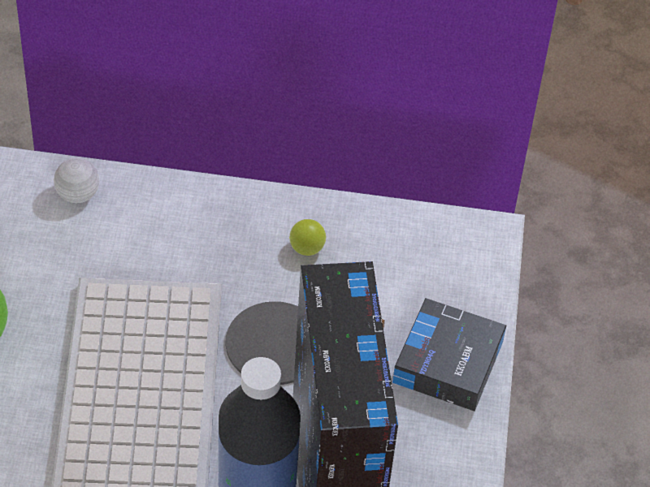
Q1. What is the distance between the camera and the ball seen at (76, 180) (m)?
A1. 1.66

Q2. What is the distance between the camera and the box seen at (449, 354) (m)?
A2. 1.57

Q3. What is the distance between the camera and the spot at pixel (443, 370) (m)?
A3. 1.56

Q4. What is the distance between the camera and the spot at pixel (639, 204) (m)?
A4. 2.64

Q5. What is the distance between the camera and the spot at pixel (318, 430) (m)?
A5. 1.30

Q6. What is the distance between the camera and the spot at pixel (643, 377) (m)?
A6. 2.44

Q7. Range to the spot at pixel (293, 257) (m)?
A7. 1.67

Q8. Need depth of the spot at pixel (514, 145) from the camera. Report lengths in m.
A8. 1.98

